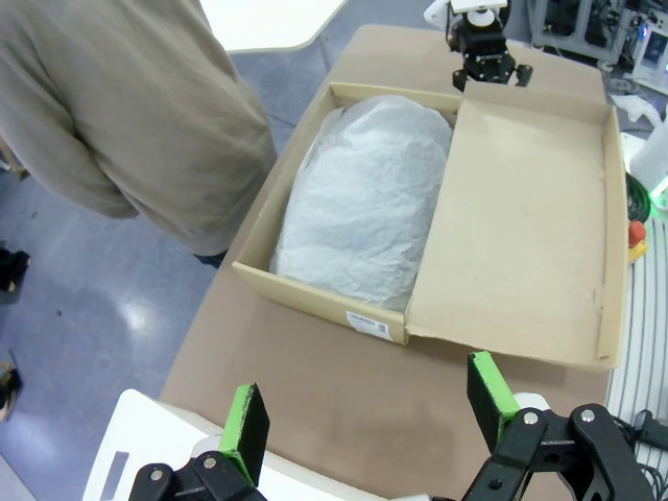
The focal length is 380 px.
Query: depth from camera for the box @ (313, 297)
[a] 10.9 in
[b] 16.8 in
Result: b
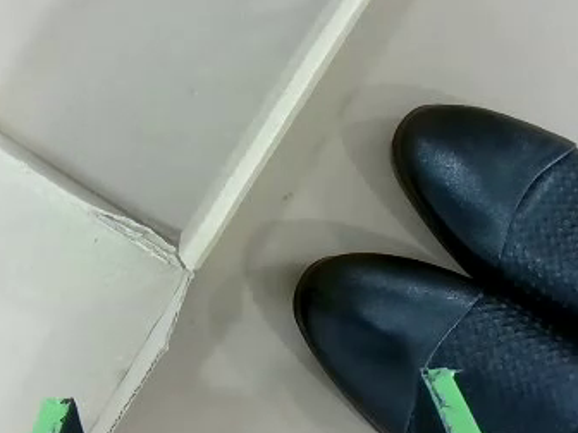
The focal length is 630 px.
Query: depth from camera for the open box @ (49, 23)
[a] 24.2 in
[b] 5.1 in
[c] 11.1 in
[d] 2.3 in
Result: c
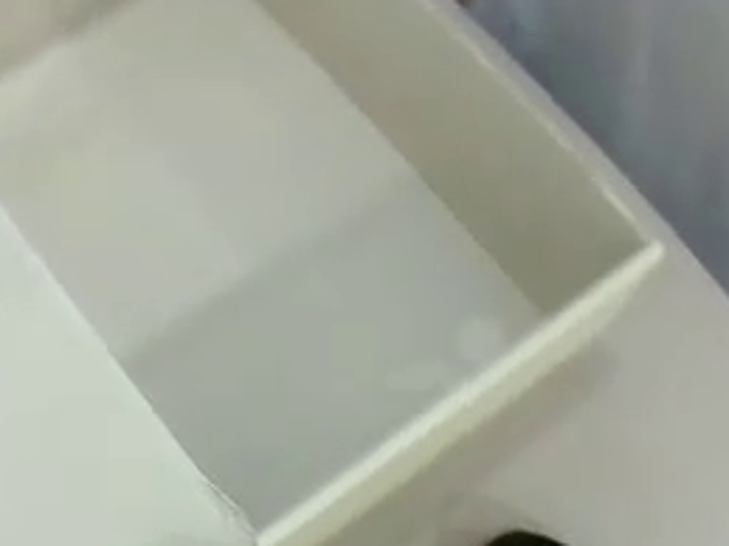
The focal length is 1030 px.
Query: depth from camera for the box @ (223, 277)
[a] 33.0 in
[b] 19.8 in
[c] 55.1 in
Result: b
